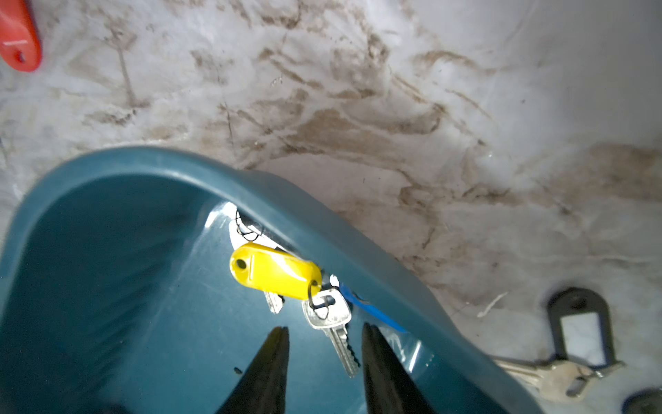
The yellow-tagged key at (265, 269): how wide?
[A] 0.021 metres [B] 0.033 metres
[A]
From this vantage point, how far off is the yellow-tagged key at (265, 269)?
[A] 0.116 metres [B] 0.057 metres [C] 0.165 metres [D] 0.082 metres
[A]
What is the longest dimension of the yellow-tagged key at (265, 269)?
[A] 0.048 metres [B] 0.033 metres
[A]
